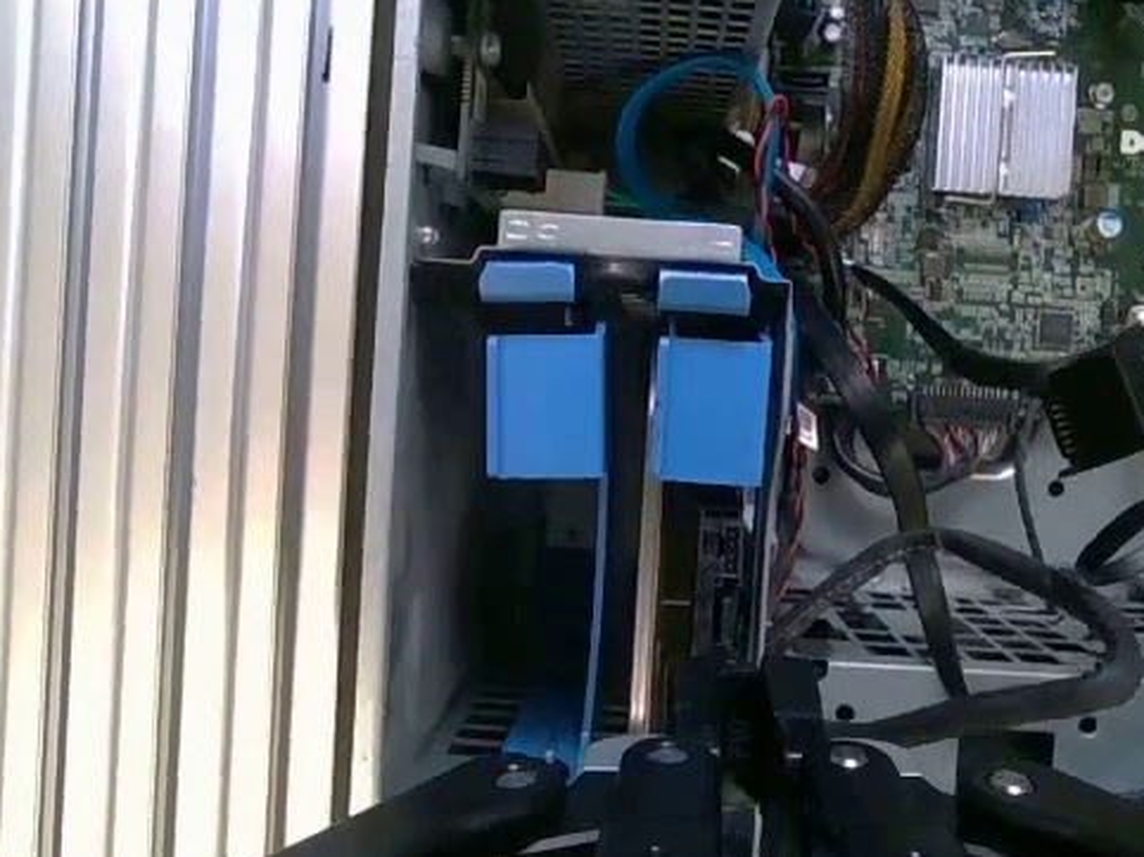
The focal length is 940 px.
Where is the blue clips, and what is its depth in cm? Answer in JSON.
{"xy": [717, 411], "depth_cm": 17.1}
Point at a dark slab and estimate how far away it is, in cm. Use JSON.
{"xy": [687, 549], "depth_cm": 17.7}
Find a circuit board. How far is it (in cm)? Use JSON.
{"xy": [1017, 267], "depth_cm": 30.6}
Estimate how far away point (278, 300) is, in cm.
32.5
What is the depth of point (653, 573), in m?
0.178
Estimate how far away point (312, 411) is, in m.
0.326
